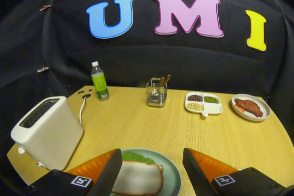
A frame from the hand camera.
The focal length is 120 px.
Query: How far is the green-labelled bottle @ (99, 81) from where the picture was taken? Reply in plain English.
Result: Somewhere near 54.1cm.
Query: Along the viewing direction, how far away is the green-grey plate @ (171, 183)? Reply in plain English.
Result: That's 21.2cm.
Query: How wide does the metal utensil holder @ (157, 93) measure? Reply in plain English.
Result: About 8.5cm.
